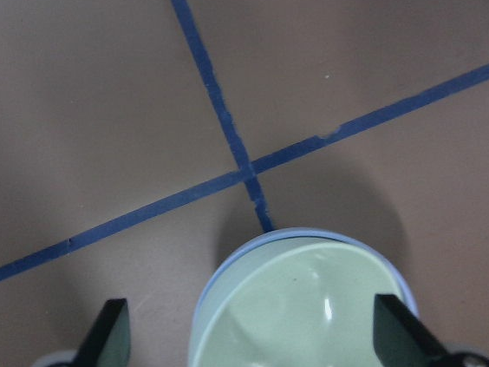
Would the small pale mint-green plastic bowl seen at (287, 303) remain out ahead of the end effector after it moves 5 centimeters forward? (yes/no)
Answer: Yes.
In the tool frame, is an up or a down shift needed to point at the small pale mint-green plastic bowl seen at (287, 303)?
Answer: Down.
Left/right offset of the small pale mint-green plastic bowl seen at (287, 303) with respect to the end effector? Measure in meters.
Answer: Right 0.035 meters.
